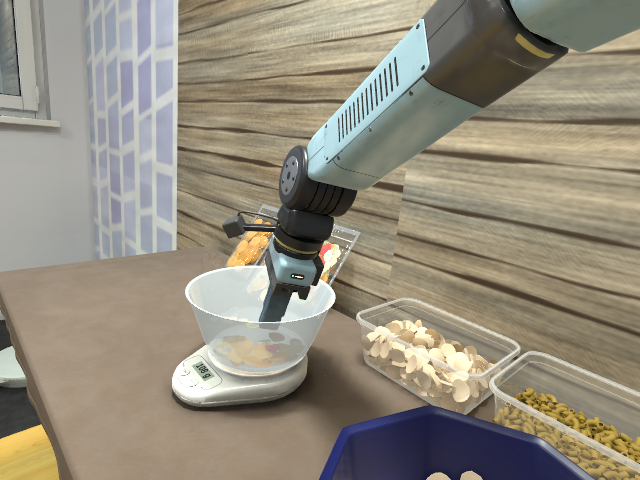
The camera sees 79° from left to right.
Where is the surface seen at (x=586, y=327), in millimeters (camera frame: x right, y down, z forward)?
(357, 117, 521)

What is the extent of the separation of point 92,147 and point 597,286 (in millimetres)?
2325

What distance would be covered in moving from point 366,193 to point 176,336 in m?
0.433

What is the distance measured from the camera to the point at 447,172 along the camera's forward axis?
0.640m

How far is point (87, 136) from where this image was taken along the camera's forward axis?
210.2cm

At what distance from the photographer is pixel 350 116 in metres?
0.378

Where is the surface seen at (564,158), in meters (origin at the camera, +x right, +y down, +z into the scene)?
(0.327, -0.109, 0.519)

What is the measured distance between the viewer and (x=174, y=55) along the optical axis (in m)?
1.319

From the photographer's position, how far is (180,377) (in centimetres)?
50.6

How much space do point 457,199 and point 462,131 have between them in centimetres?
10.7

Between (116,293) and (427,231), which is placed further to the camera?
(116,293)

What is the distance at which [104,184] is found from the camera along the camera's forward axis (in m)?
2.018

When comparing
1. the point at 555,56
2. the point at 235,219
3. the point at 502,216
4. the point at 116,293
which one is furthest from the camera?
the point at 116,293

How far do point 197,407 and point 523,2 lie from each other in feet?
1.687

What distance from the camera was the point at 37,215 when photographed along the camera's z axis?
6.668 feet

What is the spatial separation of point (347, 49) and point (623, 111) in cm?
48.1

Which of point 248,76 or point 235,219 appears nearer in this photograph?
point 235,219

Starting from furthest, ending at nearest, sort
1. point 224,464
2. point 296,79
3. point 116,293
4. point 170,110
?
point 170,110, point 296,79, point 116,293, point 224,464

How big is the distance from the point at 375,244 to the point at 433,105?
0.470 m

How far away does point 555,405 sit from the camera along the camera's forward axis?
0.520 metres

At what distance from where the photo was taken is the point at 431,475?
0.358 metres

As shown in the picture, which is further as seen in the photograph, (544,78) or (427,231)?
(427,231)

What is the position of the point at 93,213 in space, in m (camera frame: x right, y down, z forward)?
(-1.292, -0.151, 2.214)
